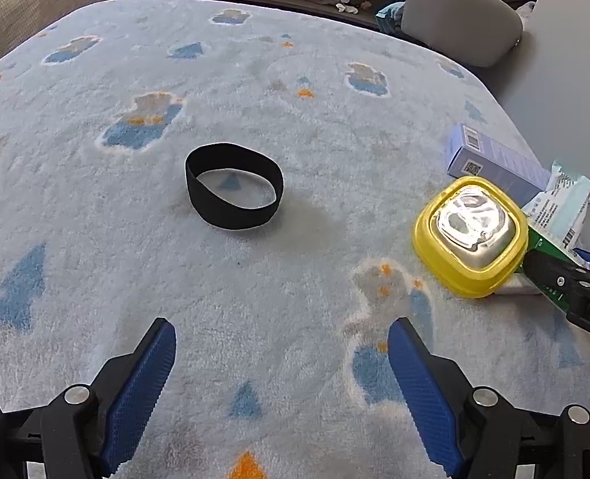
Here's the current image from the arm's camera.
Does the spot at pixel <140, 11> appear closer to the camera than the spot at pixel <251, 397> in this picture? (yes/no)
no

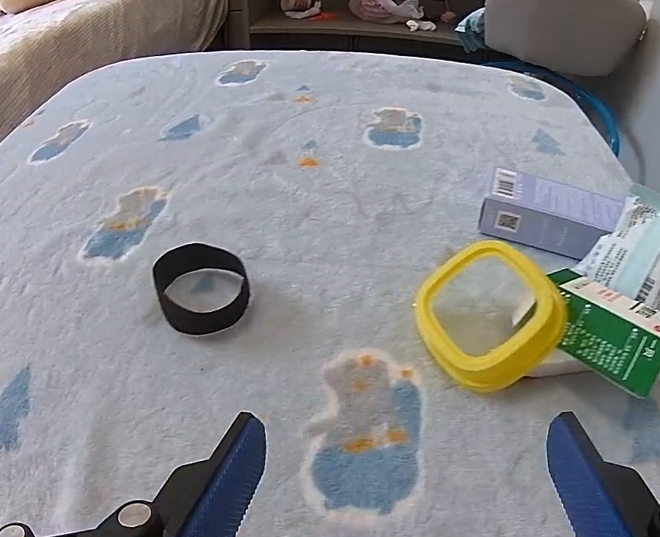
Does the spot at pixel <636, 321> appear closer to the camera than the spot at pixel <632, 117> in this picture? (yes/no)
yes

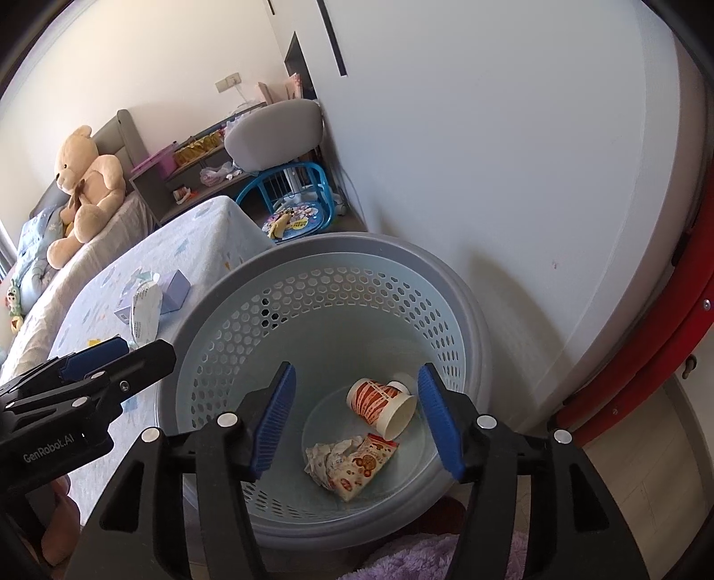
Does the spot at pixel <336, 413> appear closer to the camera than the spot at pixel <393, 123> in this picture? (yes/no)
no

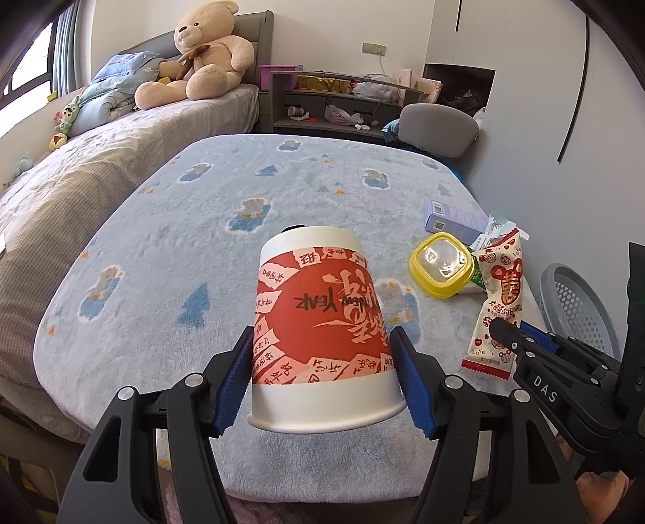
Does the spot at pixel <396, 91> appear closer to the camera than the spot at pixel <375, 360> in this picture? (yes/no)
no

